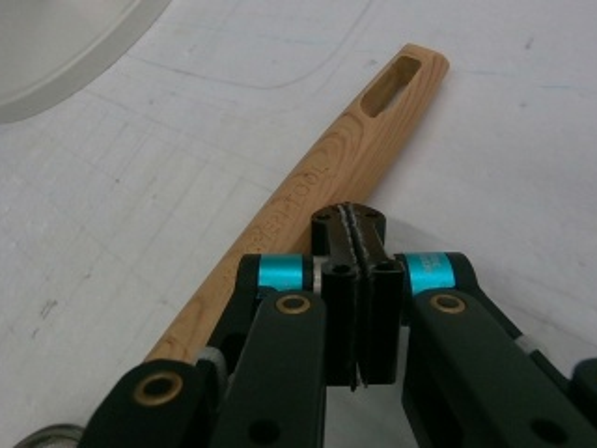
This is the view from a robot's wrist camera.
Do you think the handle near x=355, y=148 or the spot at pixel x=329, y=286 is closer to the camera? The spot at pixel x=329, y=286.
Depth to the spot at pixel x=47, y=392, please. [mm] 138mm.
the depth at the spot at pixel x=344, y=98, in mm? 136mm.
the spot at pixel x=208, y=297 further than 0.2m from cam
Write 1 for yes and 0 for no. 0
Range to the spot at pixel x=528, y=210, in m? 0.10m.
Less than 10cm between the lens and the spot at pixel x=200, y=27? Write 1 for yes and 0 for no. 0
